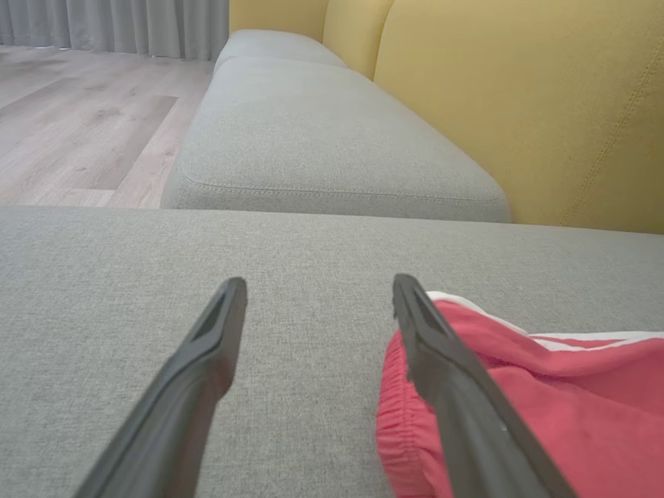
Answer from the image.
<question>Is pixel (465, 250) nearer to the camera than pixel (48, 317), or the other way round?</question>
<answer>Pixel (48, 317).</answer>
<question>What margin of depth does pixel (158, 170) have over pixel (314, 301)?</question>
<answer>Approx. 1.023 metres.</answer>
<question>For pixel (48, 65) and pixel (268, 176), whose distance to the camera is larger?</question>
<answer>Pixel (48, 65).</answer>
